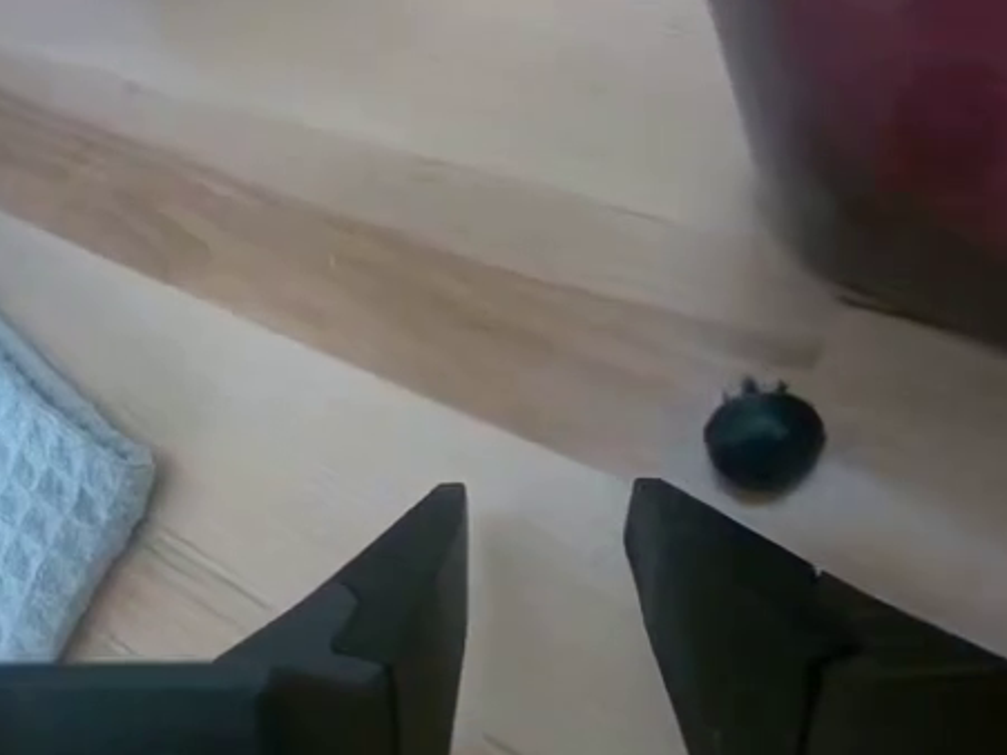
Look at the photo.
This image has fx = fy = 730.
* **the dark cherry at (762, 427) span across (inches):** 0.6
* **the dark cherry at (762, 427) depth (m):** 0.098
